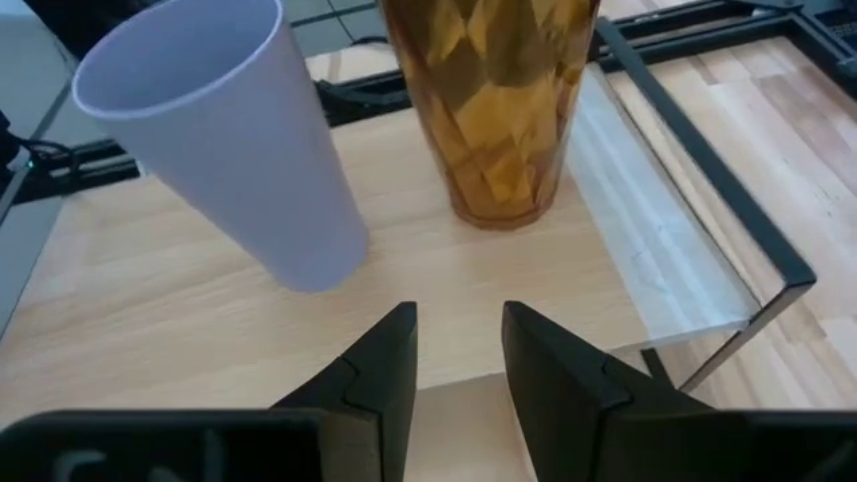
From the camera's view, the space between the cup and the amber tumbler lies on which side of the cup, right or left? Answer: right
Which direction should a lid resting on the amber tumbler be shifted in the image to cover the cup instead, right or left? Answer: left
